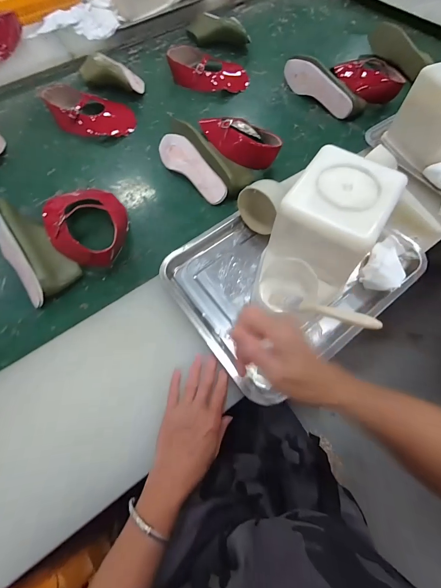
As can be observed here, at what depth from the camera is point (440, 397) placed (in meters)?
1.326

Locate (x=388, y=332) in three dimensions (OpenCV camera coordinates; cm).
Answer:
(77.1, 16.4, 139.9)

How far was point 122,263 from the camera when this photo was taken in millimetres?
585

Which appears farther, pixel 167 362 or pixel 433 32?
pixel 433 32

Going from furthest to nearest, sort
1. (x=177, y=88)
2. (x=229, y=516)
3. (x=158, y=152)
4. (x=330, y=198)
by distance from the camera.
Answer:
(x=177, y=88) > (x=158, y=152) > (x=229, y=516) > (x=330, y=198)

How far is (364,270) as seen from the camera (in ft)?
1.594

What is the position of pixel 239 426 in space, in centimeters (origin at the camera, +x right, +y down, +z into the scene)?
(3.3, 22.9, 54.8)

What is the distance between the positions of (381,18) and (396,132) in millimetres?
765

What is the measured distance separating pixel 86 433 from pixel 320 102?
952 mm

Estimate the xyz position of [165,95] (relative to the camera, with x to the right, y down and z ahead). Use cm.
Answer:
(-16.5, -60.0, 80.4)

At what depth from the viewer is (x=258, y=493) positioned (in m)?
0.465

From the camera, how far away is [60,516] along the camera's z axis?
1.492 feet

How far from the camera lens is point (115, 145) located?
71.1cm

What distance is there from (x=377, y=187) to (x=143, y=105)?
716 millimetres

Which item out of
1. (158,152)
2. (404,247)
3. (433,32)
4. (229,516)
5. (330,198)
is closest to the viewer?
(330,198)

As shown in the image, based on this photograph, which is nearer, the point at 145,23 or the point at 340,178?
the point at 340,178

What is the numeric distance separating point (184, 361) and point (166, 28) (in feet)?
3.785

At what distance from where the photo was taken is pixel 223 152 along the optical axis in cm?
64.1

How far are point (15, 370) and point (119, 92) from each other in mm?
795

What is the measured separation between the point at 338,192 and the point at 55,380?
1.699 ft

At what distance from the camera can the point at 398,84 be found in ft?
2.279

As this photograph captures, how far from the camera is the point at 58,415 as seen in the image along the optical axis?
482mm

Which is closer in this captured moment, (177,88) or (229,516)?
(229,516)
